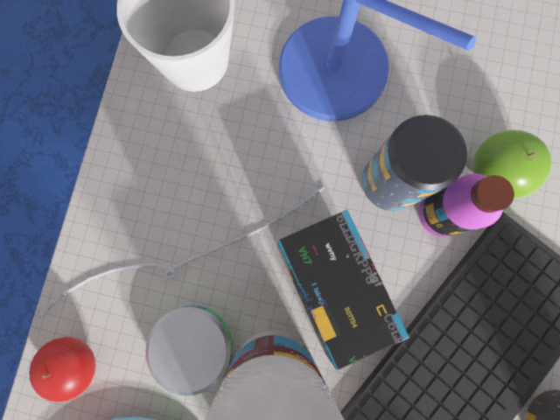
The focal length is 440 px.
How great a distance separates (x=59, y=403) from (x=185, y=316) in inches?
6.68

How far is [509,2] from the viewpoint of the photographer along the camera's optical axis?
533 millimetres

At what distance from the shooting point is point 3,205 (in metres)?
1.250

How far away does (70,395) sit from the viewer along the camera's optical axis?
1.368 ft

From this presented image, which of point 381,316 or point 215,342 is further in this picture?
point 215,342

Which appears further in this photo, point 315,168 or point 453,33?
point 315,168

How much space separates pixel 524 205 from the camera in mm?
496

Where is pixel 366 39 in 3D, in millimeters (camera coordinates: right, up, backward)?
(97, 193, -509)

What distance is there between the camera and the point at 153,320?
18.52 inches

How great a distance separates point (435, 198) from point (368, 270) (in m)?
0.111

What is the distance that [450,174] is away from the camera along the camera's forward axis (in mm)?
374

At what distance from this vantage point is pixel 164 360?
0.431 meters

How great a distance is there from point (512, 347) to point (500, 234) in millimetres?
114

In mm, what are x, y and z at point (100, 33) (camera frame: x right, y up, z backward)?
(-552, 541, -1336)

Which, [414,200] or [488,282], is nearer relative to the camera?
[414,200]

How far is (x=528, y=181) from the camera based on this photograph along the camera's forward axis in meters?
0.440

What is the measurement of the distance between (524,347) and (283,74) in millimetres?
380
